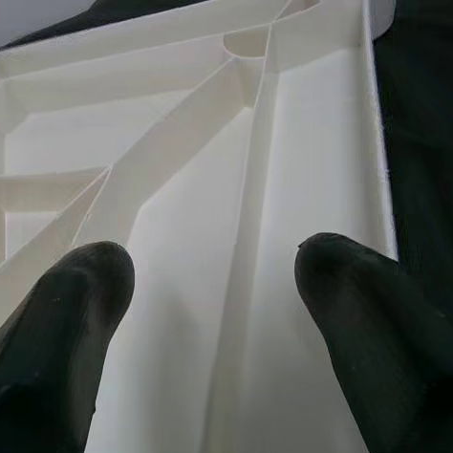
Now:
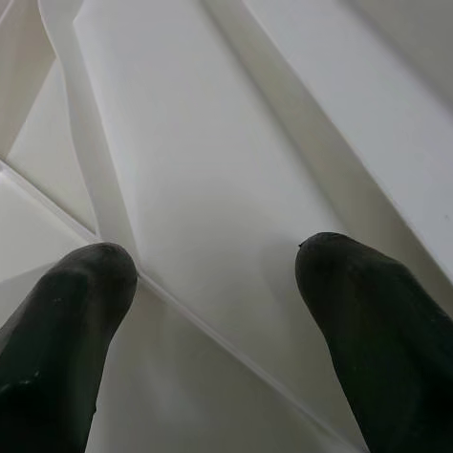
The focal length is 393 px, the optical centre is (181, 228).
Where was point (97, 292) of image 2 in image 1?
on the gripper
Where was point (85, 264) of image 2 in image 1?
on the gripper
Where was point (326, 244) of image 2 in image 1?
on the gripper
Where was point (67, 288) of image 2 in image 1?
on the gripper
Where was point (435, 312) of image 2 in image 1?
on the gripper
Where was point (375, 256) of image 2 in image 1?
on the gripper
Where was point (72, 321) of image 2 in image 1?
on the gripper
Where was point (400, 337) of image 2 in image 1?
on the gripper
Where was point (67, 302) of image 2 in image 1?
on the gripper
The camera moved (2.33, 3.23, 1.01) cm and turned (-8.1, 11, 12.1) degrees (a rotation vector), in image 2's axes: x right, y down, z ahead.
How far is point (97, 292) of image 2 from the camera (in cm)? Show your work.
Same point in image 1: it moves with the camera, so can't triangulate
Depth by eye ≈ 7.6 cm
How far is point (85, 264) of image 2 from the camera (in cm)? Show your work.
Same point in image 1: it moves with the camera, so can't triangulate
Depth by eye ≈ 8.1 cm
